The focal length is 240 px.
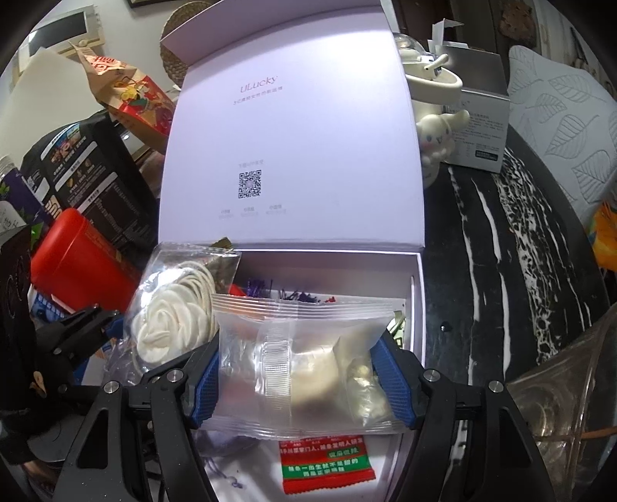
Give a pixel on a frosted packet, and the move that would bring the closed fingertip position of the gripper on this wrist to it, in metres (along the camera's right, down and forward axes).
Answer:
(301, 348), offset (-0.002, -0.002, -0.037)

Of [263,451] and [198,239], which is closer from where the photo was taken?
[263,451]

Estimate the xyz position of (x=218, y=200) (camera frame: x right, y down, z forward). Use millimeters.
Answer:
(-64, -47, 166)

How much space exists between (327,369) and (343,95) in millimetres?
159

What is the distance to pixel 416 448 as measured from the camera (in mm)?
42

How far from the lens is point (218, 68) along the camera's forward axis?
165mm

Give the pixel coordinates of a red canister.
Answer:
(77,255)

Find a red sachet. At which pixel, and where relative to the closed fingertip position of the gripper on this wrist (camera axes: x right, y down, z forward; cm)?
(328, 463), offset (1.4, 8.3, -2.5)

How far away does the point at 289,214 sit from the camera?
145mm

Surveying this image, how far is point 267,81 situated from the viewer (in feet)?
0.48

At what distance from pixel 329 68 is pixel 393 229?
4.94 inches

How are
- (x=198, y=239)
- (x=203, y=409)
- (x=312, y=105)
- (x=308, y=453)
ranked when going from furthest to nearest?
1. (x=198, y=239)
2. (x=312, y=105)
3. (x=308, y=453)
4. (x=203, y=409)

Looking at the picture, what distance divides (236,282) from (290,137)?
119 mm

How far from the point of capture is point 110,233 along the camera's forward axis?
22.5 cm

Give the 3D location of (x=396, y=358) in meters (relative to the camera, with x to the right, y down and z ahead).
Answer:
(0.037, 0.038, 0.084)

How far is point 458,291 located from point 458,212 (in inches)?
3.61

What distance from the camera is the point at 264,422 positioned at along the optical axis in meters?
0.09

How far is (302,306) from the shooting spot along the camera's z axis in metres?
0.11

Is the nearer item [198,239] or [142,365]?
[142,365]

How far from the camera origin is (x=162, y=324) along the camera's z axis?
0.13 metres
